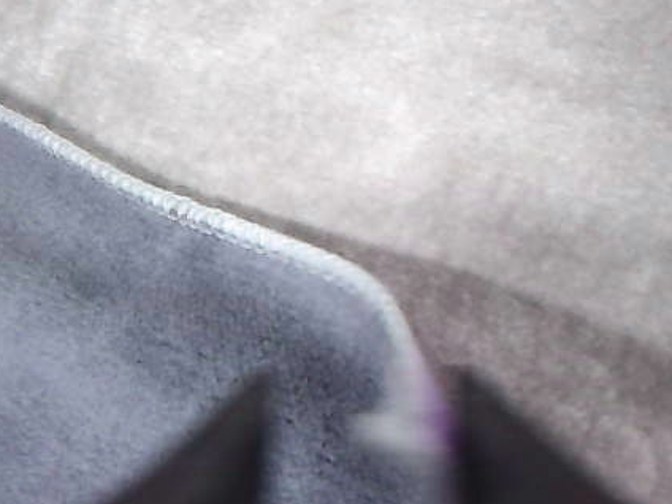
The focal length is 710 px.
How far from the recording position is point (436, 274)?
0.151m

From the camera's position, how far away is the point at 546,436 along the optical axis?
134mm

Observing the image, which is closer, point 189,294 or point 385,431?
point 385,431

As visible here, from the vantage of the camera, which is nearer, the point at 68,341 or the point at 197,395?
the point at 197,395

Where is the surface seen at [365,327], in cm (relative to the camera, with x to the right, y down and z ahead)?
(0.6, 1.6, 15.4)

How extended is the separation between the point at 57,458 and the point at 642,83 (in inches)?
6.46

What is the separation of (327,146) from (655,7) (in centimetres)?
7.7

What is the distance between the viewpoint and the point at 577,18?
149 mm

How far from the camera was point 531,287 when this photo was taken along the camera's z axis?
0.141 meters

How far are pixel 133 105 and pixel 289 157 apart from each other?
0.058 meters

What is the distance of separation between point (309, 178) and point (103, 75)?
3.28 inches

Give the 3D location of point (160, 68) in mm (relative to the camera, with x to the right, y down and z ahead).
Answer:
(-50, -52, 204)

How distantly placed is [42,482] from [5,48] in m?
0.140

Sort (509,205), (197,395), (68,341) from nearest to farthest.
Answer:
(509,205) < (197,395) < (68,341)

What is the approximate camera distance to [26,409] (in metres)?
0.197

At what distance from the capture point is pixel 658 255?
132 millimetres

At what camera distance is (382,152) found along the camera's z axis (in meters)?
0.164

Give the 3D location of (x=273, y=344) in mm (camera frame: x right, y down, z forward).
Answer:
(-14, 21, 165)

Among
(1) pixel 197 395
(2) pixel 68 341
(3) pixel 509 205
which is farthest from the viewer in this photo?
(2) pixel 68 341

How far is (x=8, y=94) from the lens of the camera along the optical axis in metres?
0.233

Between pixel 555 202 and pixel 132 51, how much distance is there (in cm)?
13.3

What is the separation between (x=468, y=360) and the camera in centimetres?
14.4
